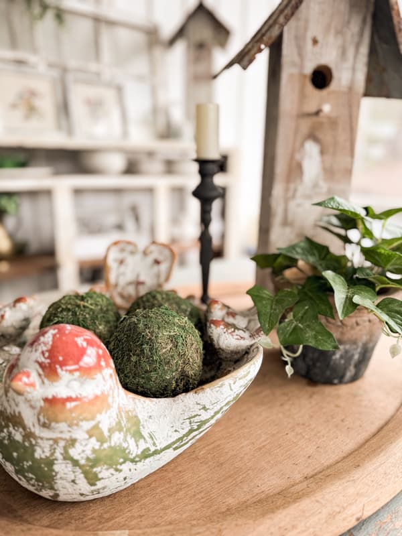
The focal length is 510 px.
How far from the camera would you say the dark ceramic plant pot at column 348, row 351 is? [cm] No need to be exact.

About 60 cm.

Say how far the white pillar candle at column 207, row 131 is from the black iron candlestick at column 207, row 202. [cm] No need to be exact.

Looks like 9 cm.

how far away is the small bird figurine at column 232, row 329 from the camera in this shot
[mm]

Maybe 535 mm.

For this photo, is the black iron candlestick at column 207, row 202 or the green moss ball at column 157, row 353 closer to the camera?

That's the green moss ball.

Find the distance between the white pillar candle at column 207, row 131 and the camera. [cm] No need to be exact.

Roughly 67 cm.

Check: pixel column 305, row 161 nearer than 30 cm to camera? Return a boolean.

False

